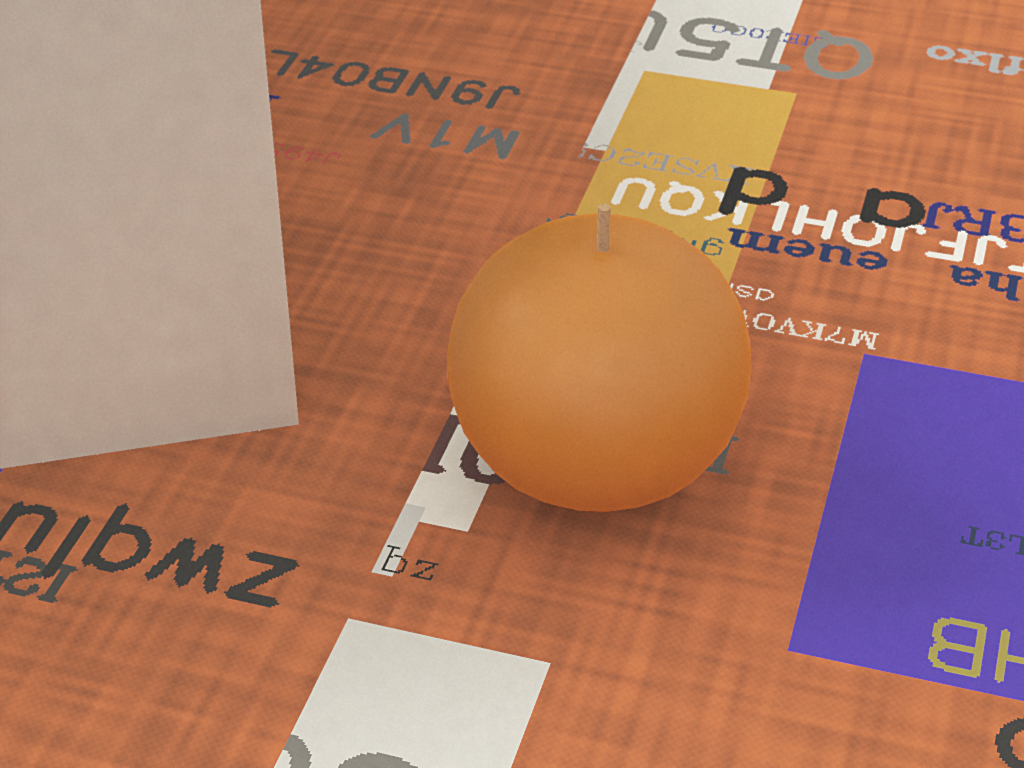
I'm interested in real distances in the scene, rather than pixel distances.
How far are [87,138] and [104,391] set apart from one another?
65 millimetres

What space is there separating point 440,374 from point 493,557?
2.47 inches

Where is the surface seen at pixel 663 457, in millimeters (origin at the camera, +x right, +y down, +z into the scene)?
(31, 15, 398)

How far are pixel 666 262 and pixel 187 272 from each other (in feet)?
0.33

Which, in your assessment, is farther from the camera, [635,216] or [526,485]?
[635,216]

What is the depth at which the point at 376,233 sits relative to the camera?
509mm

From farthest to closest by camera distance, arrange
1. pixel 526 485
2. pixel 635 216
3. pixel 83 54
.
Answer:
1. pixel 635 216
2. pixel 526 485
3. pixel 83 54

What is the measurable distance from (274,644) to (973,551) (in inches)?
5.85

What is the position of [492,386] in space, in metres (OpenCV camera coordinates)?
(-0.004, 0.001, 0.398)

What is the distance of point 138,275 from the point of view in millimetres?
415

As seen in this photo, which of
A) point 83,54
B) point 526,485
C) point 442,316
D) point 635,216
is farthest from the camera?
point 635,216

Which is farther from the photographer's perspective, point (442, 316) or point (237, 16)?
point (442, 316)

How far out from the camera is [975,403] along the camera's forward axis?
0.46 metres

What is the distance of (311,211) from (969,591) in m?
0.20

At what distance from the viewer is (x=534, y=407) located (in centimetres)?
39.3

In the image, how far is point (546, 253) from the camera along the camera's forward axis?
0.40 meters

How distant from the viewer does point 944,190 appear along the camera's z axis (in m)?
0.53

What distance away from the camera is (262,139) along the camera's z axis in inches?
15.81

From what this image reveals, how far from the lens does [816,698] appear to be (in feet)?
1.27

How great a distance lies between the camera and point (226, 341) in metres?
0.43

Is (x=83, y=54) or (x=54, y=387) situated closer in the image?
(x=83, y=54)

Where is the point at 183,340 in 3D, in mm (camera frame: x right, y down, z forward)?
(-72, -9, 429)
